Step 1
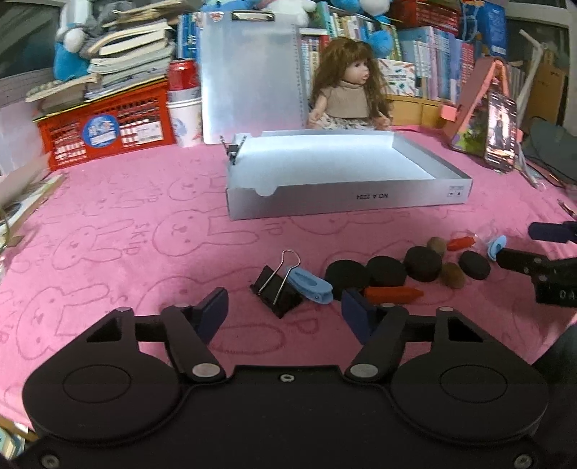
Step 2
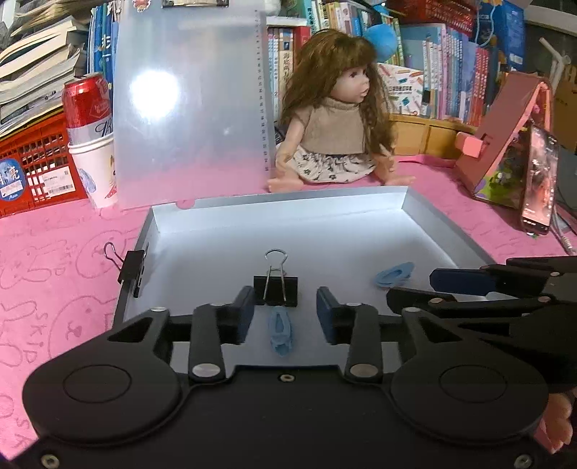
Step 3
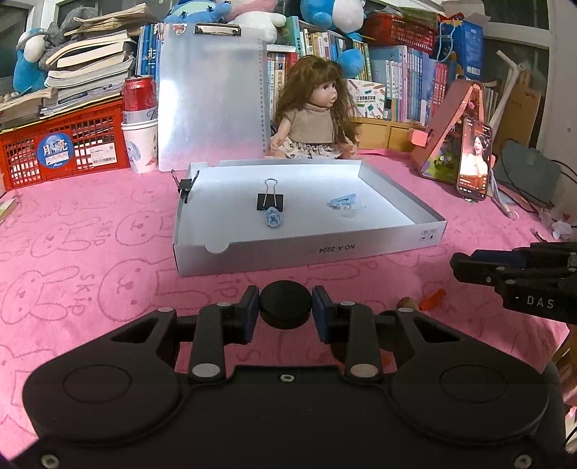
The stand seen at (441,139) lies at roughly 48.0 centimeters from the camera.
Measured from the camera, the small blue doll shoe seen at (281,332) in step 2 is 16.5 centimeters away.
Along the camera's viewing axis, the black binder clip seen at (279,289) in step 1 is 18.0 centimeters out.
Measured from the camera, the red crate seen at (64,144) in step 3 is 40.4 centimeters away.
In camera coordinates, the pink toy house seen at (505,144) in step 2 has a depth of 30.5 centimeters.
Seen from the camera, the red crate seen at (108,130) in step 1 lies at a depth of 49.1 centimeters.
